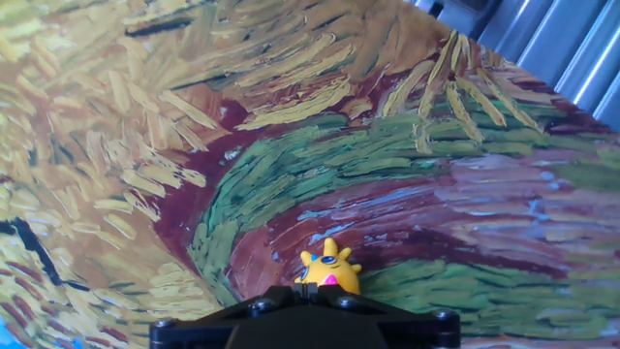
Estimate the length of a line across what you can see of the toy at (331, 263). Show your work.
Physical span ≈ 5.3 cm
Opposite edges: (301, 257), (361, 269)
Apparent span = √((361 - 301)² + (269 - 257)²) = 61 px
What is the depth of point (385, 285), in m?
0.38
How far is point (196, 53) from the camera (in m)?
0.39
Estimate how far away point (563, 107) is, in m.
0.37
